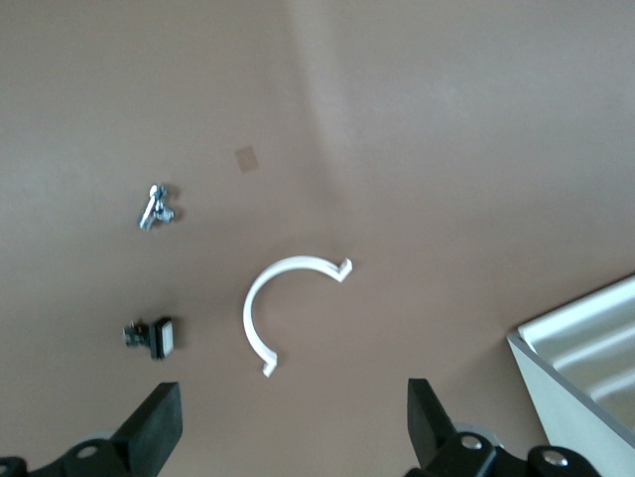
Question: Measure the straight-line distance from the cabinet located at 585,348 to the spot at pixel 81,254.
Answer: about 67.1 cm

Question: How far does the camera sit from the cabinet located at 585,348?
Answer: about 48.8 cm

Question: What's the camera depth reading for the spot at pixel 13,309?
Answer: about 52.3 cm

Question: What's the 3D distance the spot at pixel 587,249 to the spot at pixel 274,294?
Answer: about 45.3 cm

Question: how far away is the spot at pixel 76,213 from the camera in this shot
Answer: about 50.0 cm

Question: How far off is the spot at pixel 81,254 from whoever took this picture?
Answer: about 51.2 cm

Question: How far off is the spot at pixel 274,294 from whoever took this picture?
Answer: about 53.7 cm

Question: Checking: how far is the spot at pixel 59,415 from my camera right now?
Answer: about 55.9 cm

